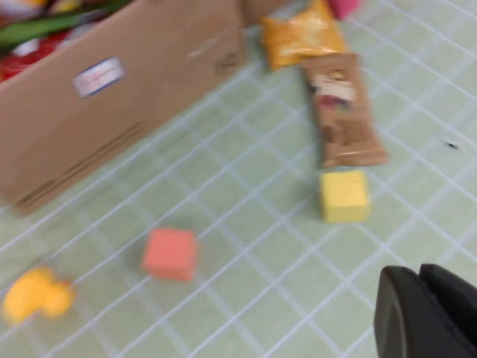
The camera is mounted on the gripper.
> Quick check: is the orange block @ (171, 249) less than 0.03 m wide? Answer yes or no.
No
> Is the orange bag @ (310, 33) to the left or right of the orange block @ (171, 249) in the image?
Right
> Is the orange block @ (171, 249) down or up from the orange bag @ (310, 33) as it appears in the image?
Down
